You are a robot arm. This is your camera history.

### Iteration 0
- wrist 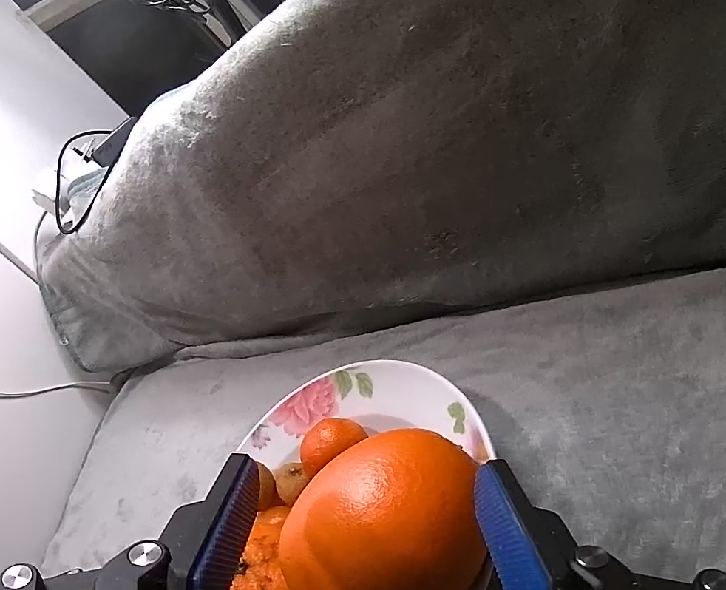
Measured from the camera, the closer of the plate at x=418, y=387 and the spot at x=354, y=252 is the plate at x=418, y=387.
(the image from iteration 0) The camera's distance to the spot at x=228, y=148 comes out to 8.8 inches.

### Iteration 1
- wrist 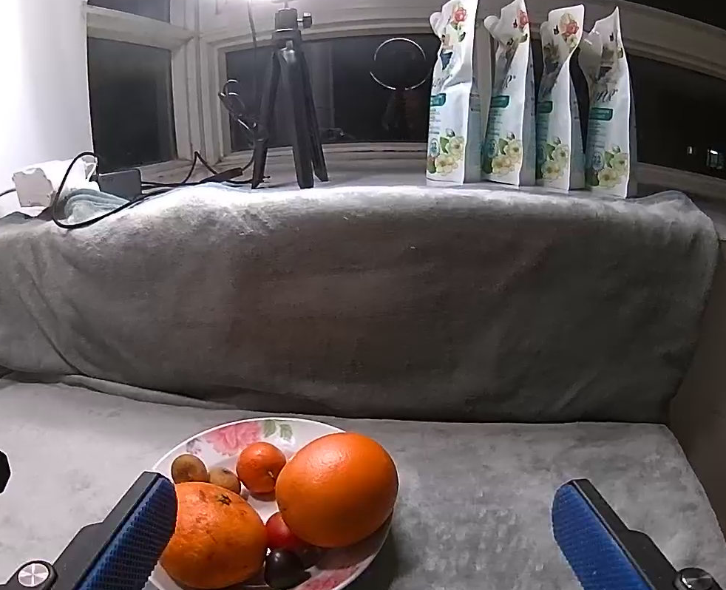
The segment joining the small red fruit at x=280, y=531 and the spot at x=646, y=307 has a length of 12.8 inches.
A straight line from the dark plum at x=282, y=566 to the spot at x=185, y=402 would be 10.1 inches long.
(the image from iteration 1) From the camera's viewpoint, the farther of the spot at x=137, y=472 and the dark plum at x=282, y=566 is the spot at x=137, y=472.
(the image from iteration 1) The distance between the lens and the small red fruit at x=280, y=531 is 9.5 inches.
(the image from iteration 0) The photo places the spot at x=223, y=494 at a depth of 3.6 inches.
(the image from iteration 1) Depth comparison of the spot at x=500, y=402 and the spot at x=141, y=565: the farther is the spot at x=500, y=402.
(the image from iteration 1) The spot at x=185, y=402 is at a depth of 16.9 inches.
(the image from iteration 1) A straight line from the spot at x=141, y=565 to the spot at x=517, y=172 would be 19.7 inches long.
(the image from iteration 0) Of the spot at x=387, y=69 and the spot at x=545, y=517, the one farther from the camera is the spot at x=387, y=69.
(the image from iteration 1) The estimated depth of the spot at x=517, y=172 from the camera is 18.9 inches.
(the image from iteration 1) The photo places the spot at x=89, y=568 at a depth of 2.5 inches.
